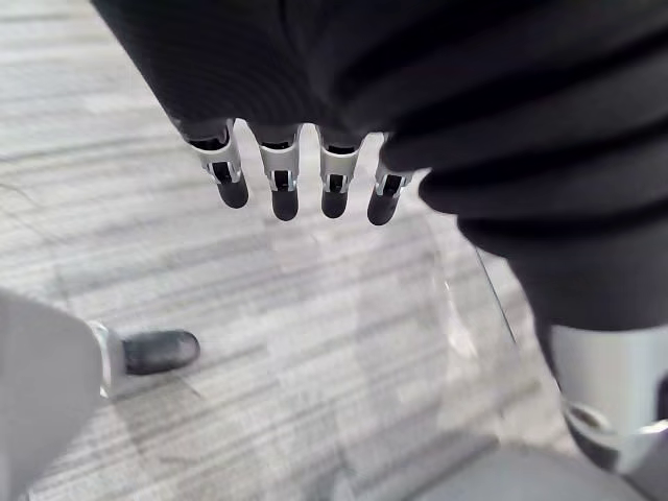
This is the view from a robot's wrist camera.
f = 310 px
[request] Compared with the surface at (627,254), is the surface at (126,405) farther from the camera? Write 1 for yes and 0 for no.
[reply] 1
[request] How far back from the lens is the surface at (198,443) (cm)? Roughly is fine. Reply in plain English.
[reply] About 50 cm.
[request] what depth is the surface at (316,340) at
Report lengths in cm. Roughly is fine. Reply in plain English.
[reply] The camera is 60 cm from the surface at (316,340).
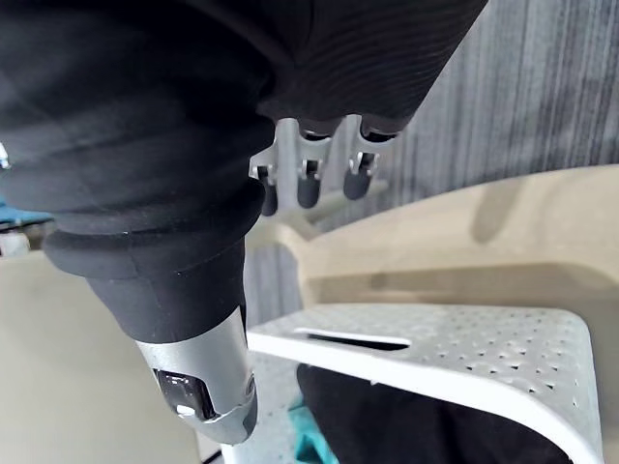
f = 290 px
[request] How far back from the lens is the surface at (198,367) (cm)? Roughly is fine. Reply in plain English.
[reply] About 8 cm.
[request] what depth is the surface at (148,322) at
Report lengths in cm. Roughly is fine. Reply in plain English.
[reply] The camera is 7 cm from the surface at (148,322).
